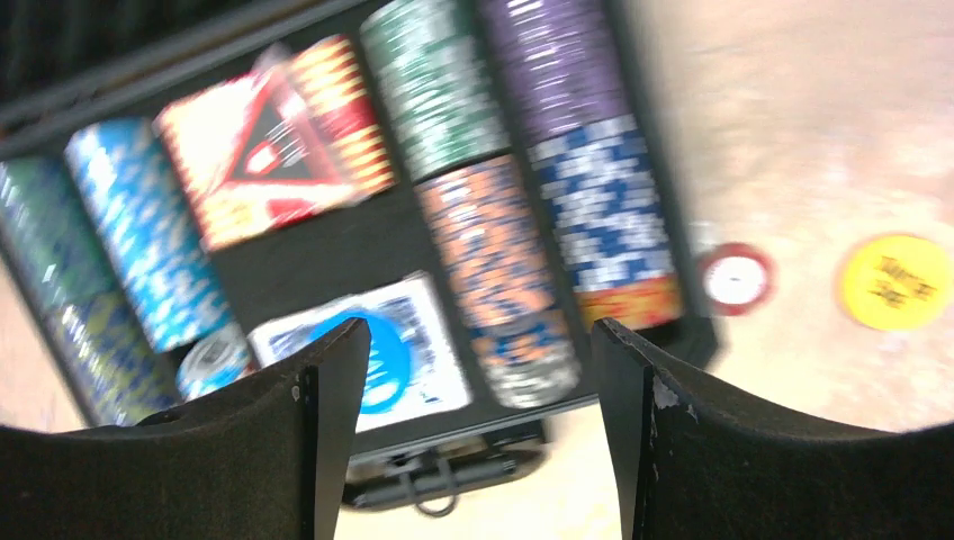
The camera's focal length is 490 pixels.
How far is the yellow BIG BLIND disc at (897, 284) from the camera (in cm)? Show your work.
Physical span ≈ 5.1 cm
Edge pixels: (897, 235), (897, 330)
Apparent span = 330 - 235 = 95 px
Depth = focal length · physical span / apparent span = 490 · 5.1 / 95 = 26.3 cm
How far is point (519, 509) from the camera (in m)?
0.31
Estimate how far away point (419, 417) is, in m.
0.24
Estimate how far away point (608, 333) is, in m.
0.13
